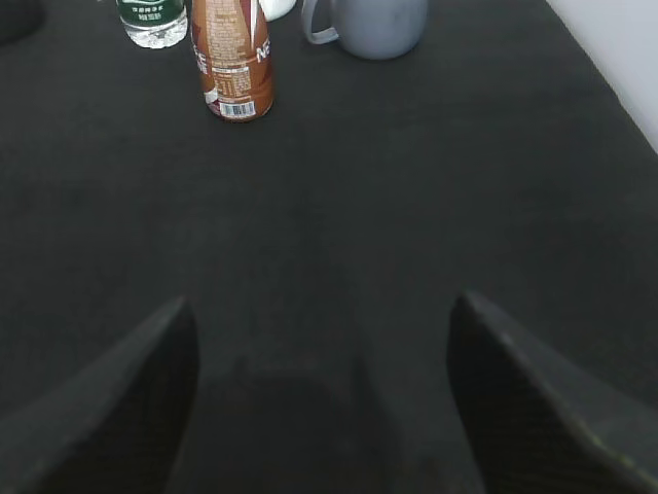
camera range to the spot at pixel column 218, row 323 - 285 mm
grey mug position in the image - column 376, row 23
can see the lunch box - no
